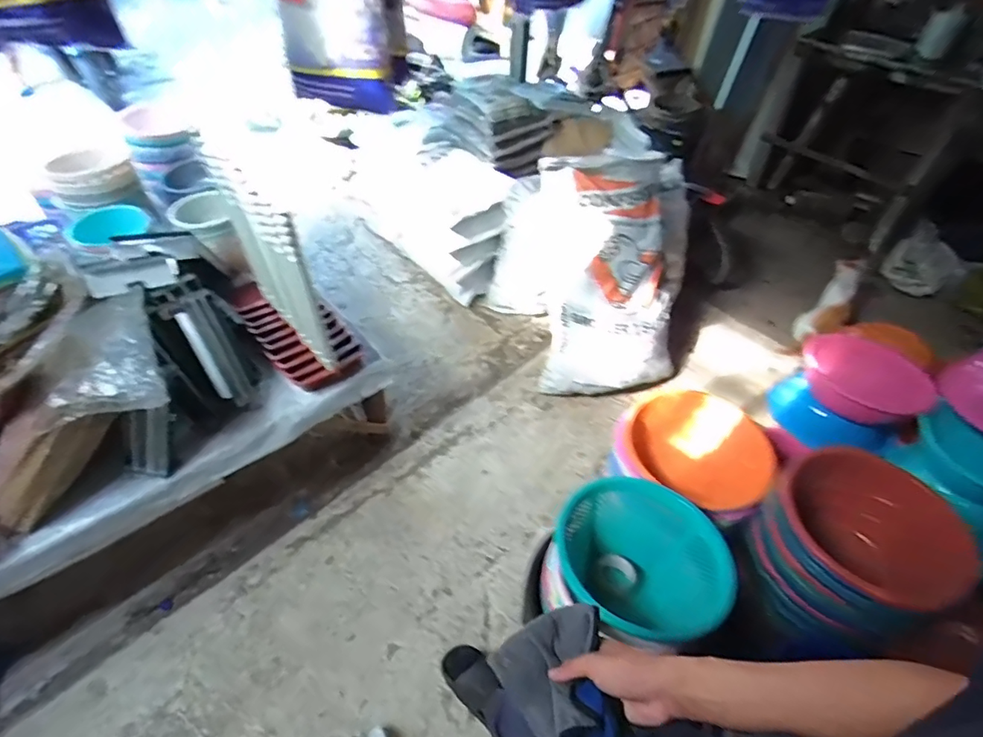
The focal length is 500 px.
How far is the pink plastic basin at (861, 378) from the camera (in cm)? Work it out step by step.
Opposite edges: (801, 348), (937, 398)
Real span: about 44.3 cm
Span in the image = sqrt((937 - 801)^2 + (398 - 348)^2) = 145 px
Distance from the camera = focal length * real span / span in the image = 500 * 44.3 / 145 = 152.8 cm
